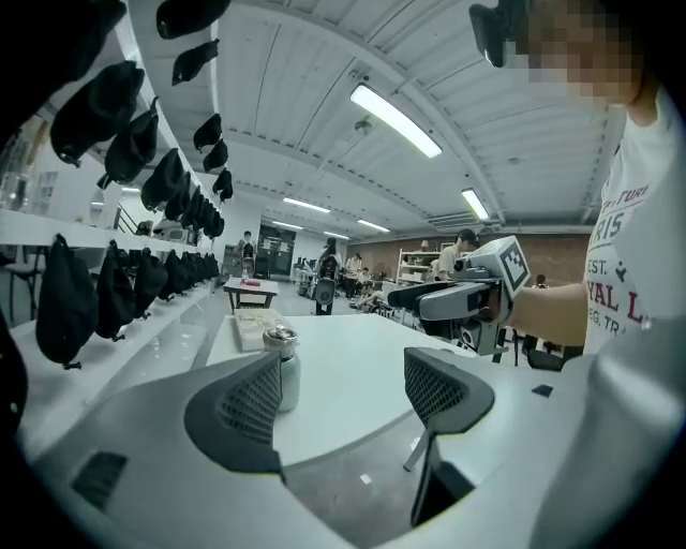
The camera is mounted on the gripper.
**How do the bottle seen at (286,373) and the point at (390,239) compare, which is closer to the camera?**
the bottle seen at (286,373)

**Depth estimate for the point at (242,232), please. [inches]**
approximately 168.2 in

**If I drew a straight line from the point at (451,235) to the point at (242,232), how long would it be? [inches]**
approximately 238.3 in

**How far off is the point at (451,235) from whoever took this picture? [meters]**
approximately 4.024 m

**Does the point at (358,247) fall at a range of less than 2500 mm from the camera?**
no

